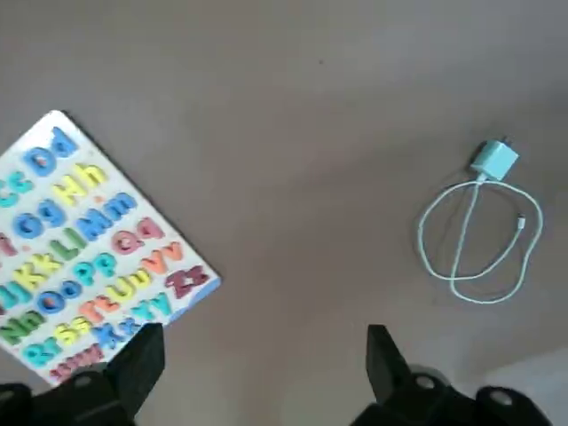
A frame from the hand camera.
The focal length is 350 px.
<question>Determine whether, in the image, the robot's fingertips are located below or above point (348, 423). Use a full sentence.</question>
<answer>In the image, the robot's fingertips are above point (348, 423).</answer>
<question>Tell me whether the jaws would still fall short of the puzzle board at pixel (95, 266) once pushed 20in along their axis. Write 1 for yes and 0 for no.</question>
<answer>0</answer>
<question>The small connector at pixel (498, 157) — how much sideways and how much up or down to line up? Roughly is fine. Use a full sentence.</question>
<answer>Aiming the tool tip at the small connector at pixel (498, 157) without moving forward requires 11in to the right and 4in up.</answer>
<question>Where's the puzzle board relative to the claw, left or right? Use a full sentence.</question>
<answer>In this image, the puzzle board sits on the gripper's left.</answer>
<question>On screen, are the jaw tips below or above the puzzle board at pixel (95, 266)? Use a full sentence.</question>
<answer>The jaw tips appear below the puzzle board at pixel (95, 266) in the picture.</answer>
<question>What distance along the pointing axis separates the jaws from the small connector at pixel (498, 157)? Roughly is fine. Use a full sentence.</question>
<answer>The remaining forward travel before the fingers are even with the small connector at pixel (498, 157) is 13in.</answer>
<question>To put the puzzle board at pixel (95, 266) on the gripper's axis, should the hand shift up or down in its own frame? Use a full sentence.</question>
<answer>For pointing at the puzzle board at pixel (95, 266), the required vertical shift in the gripper's frame is down.</answer>
